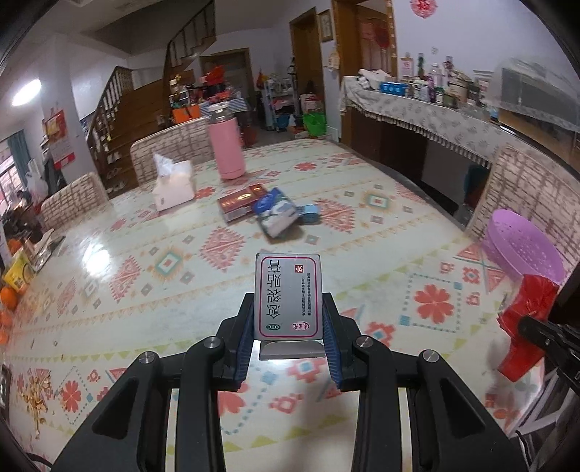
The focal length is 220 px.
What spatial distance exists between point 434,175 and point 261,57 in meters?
4.286

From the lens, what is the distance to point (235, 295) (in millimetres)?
260

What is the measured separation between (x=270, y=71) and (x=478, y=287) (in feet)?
16.939

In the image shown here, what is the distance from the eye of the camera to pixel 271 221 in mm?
312

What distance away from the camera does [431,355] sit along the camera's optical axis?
0.062 meters

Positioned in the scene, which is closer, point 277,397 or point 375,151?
point 277,397

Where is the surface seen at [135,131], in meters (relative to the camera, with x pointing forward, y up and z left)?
(2.700, 1.816, 2.525)

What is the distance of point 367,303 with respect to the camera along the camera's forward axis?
230mm

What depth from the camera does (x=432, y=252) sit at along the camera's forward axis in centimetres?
27.1

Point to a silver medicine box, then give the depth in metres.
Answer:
[286,296], 0.110 metres

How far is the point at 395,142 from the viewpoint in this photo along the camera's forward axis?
1.375 metres

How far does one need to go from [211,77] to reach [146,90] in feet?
4.918

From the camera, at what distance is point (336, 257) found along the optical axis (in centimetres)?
28.8

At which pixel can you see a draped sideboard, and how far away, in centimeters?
(427, 116), 87.4 centimeters

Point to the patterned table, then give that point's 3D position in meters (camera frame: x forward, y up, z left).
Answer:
(145, 276), at (0.298, -0.055, 0.228)

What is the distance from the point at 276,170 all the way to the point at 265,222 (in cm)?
25.1

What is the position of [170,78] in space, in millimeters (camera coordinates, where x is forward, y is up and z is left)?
(2148, 2258, 1642)

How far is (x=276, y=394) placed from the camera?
16.8 centimetres

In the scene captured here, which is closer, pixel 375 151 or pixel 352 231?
pixel 352 231

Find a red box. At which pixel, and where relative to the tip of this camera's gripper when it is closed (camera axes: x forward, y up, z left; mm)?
[239, 199], offset (257, 109, 88)

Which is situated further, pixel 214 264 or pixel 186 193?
pixel 186 193

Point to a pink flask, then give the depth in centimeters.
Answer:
[227, 147], 46.0 centimeters

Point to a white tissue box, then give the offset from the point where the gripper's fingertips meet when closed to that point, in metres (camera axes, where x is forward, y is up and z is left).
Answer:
(172,185), offset (0.293, 0.155, 0.250)
